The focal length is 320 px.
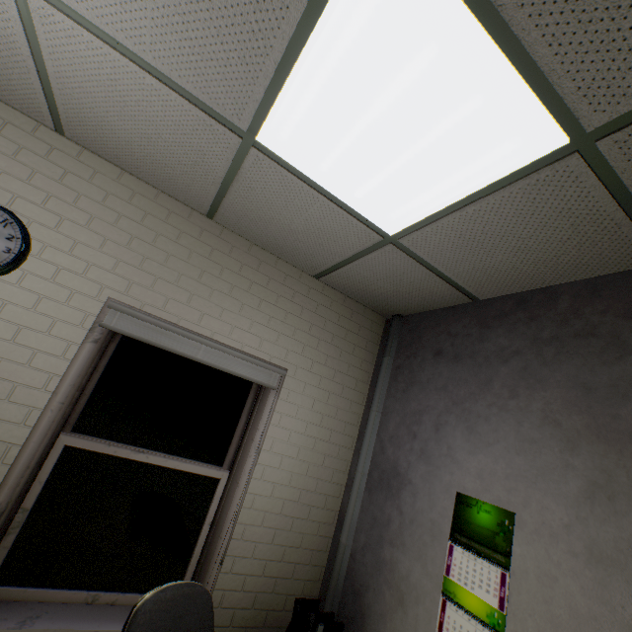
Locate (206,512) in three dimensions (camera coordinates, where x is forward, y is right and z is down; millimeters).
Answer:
(2271, -784, 1409)

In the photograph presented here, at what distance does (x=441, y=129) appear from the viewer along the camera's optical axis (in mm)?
1271

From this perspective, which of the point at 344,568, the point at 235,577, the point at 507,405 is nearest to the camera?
the point at 507,405

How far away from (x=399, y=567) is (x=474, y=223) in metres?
2.14

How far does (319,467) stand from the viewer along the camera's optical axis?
262 centimetres

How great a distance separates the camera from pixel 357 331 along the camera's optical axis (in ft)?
9.95

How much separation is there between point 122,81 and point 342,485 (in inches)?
120

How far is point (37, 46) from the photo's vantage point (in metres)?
1.50

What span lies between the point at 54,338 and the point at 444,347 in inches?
103

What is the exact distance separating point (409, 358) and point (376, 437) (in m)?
0.72

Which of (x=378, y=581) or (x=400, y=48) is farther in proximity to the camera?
(x=378, y=581)

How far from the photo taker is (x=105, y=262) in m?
2.08

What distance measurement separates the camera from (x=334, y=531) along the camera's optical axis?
8.52ft

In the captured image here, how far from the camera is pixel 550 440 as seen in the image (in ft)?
5.32

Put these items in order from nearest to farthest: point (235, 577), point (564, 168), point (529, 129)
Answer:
point (529, 129)
point (564, 168)
point (235, 577)

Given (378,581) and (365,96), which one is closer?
(365,96)

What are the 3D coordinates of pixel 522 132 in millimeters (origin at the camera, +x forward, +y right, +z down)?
(1188, 778, -689)

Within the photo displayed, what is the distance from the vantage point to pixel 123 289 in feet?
6.91

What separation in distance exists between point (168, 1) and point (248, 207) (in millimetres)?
1097

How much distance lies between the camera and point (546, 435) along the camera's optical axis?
1646 millimetres

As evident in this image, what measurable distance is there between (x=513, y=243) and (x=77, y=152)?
2768 mm

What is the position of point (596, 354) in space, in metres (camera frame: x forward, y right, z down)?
(1.61, 1.43, 0.19)
